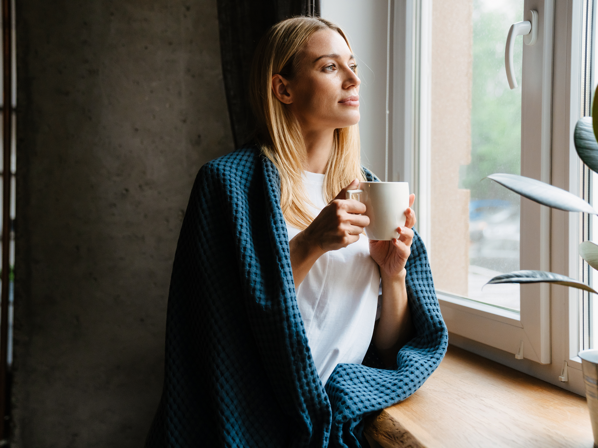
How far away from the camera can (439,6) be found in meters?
1.29

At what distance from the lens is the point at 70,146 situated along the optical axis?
1.73 meters

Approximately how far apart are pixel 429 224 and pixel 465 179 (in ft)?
0.69

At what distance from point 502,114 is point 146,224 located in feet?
4.45

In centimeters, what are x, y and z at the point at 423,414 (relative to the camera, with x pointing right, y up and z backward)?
(22, -33, -79)

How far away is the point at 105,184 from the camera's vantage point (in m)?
1.77

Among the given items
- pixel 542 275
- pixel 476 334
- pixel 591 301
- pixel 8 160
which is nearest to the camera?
pixel 542 275

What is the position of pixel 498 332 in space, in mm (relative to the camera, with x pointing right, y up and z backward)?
(452, -245, -1030)

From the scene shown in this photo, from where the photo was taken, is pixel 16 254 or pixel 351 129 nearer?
pixel 351 129

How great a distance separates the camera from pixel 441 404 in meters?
0.83

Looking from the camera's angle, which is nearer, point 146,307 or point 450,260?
point 450,260

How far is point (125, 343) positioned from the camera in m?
1.80

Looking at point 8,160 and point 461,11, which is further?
point 8,160

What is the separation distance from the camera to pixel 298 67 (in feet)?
3.49

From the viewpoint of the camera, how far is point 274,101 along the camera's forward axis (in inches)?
43.3

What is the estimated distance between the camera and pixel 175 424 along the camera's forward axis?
2.85 feet

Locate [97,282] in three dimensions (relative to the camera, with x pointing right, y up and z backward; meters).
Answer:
(-0.80, -0.23, -1.77)

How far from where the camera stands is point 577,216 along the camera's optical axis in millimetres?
838

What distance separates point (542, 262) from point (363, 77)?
85 cm

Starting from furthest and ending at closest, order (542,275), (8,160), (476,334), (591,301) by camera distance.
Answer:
(8,160) > (476,334) > (591,301) > (542,275)

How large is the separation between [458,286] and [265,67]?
77 centimetres

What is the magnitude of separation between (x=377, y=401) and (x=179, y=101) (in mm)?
1446

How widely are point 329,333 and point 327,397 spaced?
19 cm
